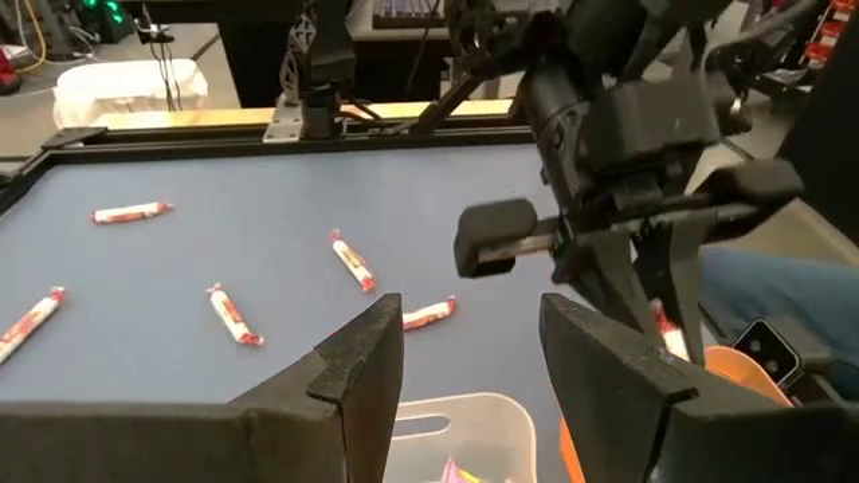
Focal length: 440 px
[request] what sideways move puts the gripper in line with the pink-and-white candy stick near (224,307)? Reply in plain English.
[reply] Something like 7.6 inches to the left.
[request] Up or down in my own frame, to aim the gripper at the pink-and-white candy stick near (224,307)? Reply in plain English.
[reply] Go down.
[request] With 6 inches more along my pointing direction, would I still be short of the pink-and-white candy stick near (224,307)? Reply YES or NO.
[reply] YES
